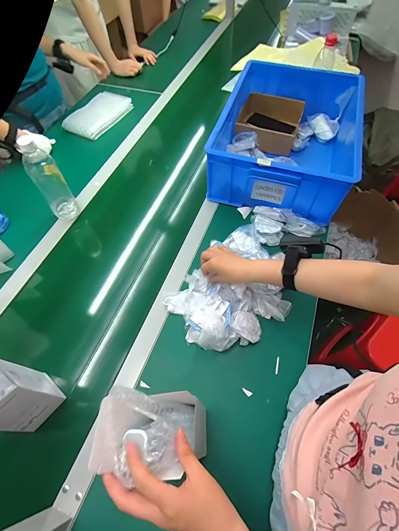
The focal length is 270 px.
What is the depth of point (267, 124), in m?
0.848
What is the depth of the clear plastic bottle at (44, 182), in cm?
66.3
